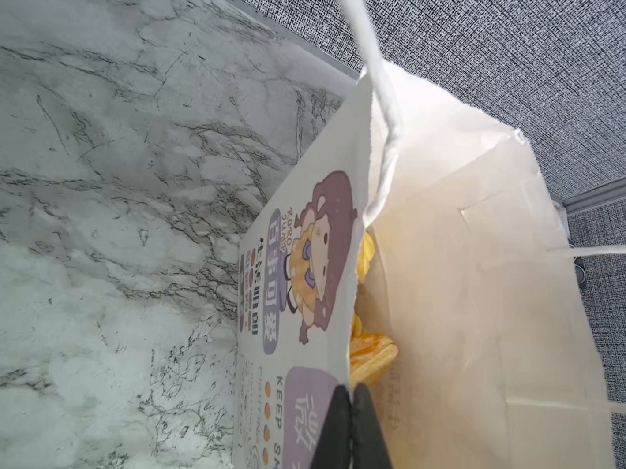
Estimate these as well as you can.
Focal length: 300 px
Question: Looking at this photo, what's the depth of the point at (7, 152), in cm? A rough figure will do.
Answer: about 28 cm

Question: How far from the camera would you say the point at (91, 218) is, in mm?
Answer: about 296 mm

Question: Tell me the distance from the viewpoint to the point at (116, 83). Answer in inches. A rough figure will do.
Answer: about 13 in

